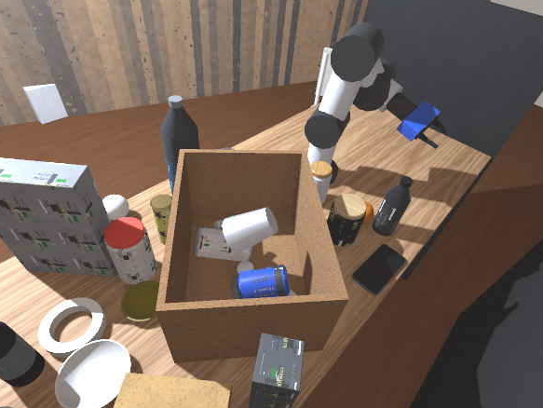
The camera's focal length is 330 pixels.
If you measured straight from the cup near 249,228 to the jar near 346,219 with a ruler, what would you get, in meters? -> 0.274 metres
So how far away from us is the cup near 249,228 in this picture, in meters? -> 0.657 metres
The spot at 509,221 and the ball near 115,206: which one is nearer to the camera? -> The ball near 115,206
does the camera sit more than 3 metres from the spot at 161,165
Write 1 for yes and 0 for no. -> 0
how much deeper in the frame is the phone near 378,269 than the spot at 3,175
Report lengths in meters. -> 0.261 metres
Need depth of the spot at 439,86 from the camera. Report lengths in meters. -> 1.268 metres
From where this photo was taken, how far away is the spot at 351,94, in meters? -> 0.843 metres
